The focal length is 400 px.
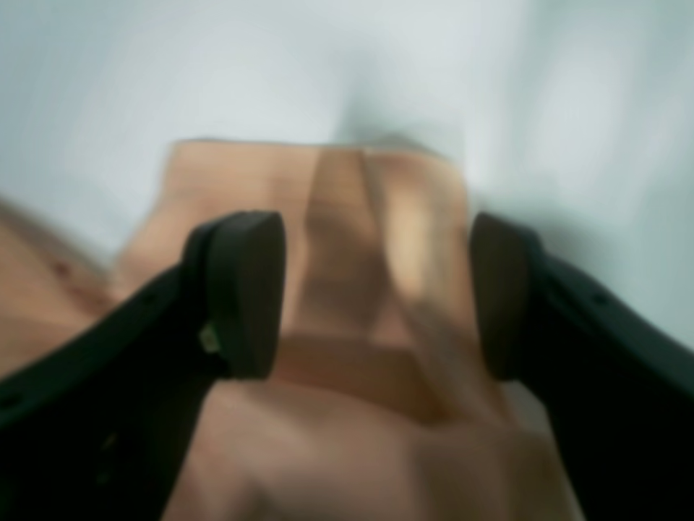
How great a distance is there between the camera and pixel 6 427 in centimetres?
5.1

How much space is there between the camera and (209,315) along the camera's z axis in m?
0.083

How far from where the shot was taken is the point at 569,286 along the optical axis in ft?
0.240

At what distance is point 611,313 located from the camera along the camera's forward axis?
6.6cm

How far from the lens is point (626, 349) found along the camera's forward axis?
0.192 feet

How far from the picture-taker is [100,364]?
0.209 feet

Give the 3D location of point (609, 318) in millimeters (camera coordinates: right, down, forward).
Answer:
(45, 10, 65)

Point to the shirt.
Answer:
(345,449)

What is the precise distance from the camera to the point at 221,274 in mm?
81

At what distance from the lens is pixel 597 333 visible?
64 millimetres
